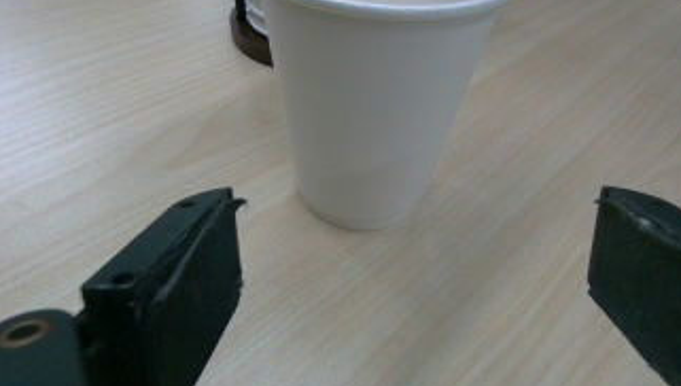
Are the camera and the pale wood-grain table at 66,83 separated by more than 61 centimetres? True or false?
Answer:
False
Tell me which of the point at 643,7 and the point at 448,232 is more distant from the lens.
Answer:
point at 643,7
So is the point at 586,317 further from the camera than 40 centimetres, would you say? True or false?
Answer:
False
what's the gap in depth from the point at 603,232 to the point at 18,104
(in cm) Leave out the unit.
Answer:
16.7
